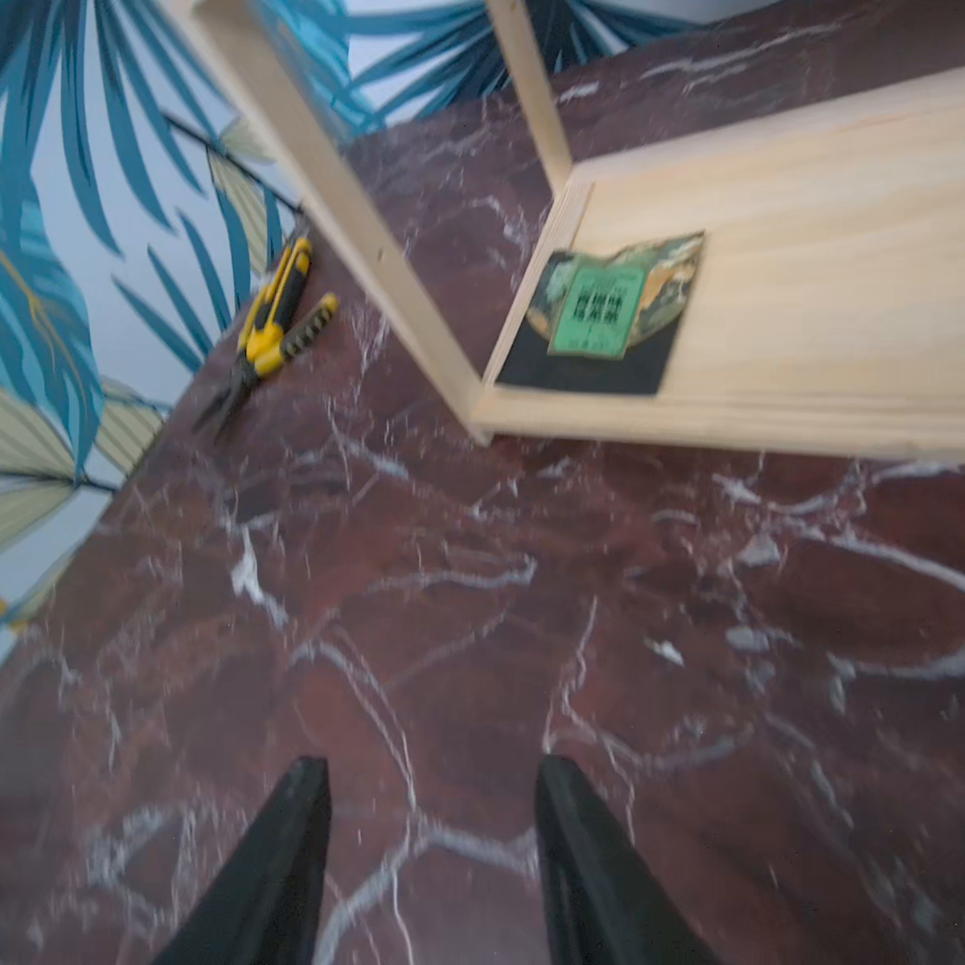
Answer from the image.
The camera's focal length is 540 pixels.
Question: tcp to the yellow-handled pliers along the approach axis, how far
Answer: 0.391 meters

Question: How far sideways must you move the gripper to be aligned with the yellow-handled pliers?
Answer: left: 0.134 meters

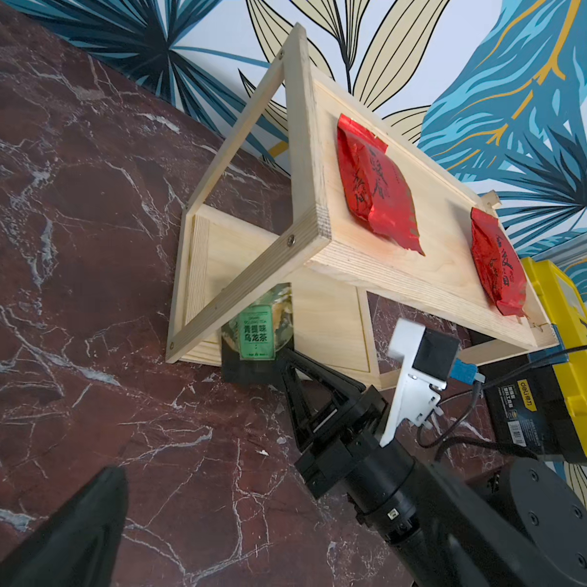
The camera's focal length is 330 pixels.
Question: tcp to the red tea bag at pixel x=377, y=194 along the approach axis, how far
Answer: 0.155 meters

Question: How far sideways must you move the gripper to be aligned with the red tea bag at pixel x=377, y=194?
Answer: right: 0.069 meters

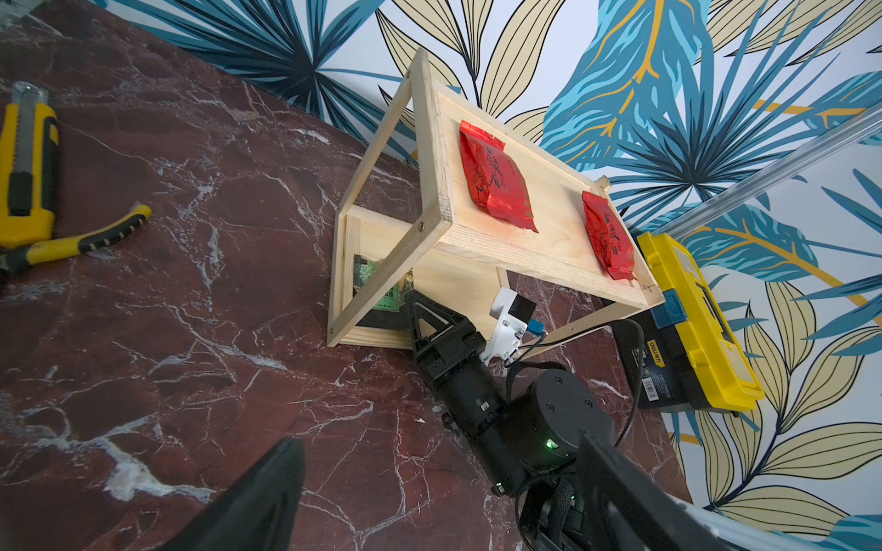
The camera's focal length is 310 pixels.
Question: tcp to the red tea bag at pixel x=497, y=188 along the approach axis, how far
Answer: 0.182 meters

Question: How far sideways must you move the gripper to be aligned with the red tea bag at pixel x=497, y=188?
Answer: right: 0.045 meters

